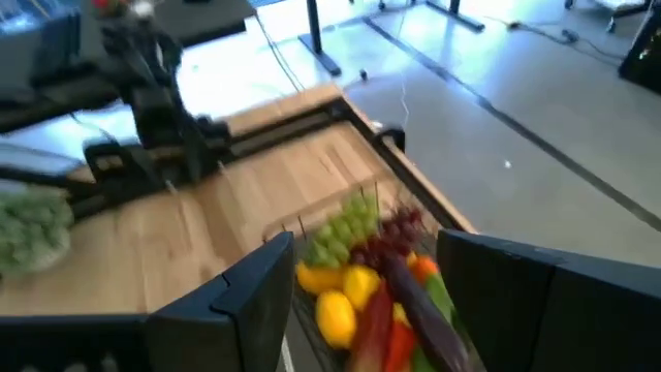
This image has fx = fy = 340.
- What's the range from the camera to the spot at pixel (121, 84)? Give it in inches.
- Roughly 18.0 inches.
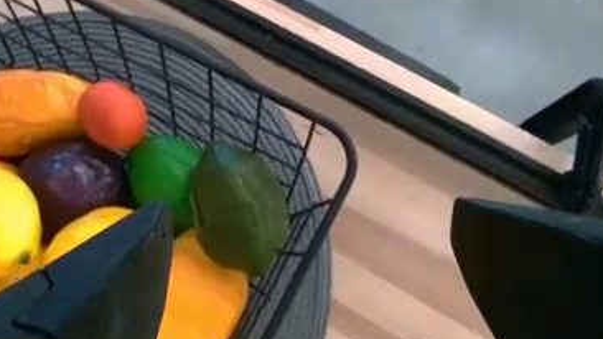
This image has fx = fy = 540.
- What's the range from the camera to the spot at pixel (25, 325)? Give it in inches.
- Roughly 2.3 inches.
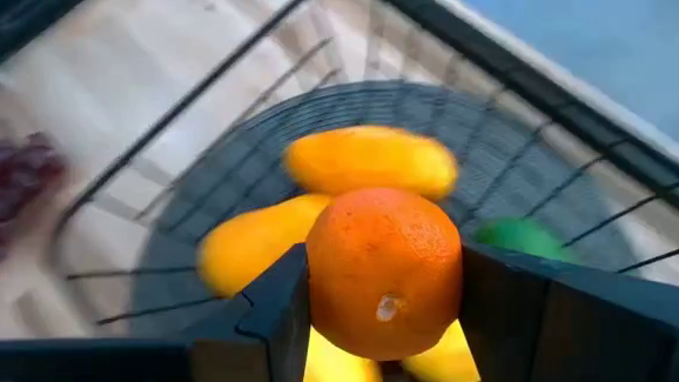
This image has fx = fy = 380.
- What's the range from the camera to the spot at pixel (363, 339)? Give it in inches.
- Roughly 3.5 inches.
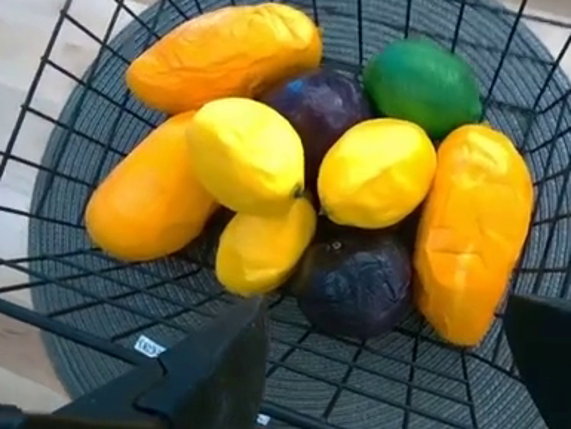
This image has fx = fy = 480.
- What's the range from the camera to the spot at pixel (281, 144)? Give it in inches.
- Roughly 9.4 inches.
